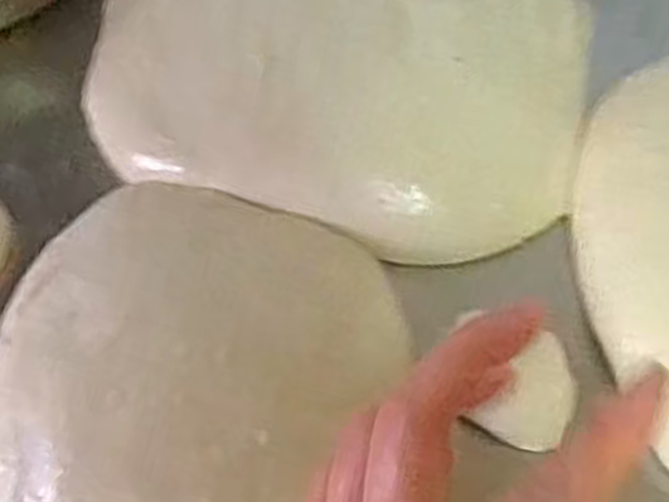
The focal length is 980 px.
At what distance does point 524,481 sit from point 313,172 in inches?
8.71

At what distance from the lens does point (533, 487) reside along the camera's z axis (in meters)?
0.573

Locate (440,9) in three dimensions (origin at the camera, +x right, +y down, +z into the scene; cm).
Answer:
(6.6, -15.2, 62.9)

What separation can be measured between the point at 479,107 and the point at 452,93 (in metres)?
0.019

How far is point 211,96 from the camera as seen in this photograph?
0.618 m

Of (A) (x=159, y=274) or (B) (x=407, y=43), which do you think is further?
(B) (x=407, y=43)

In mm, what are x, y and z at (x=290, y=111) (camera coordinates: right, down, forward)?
(-27, -86, 608)

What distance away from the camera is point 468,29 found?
62.9cm

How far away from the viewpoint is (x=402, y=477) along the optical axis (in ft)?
0.794

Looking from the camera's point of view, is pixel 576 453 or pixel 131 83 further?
pixel 131 83

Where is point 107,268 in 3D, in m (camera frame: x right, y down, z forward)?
(-0.129, 0.010, 0.556)

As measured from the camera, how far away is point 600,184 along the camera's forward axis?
23.85 inches

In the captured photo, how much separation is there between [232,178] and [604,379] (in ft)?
0.818

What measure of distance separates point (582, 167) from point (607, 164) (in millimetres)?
16

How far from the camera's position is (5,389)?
0.533 meters

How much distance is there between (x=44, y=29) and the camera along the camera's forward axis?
27.98 inches

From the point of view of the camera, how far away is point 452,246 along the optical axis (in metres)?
0.602

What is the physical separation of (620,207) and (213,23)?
0.278m

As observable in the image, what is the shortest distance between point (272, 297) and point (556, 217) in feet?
0.612

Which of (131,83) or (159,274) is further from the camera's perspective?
(131,83)

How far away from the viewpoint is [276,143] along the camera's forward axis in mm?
603
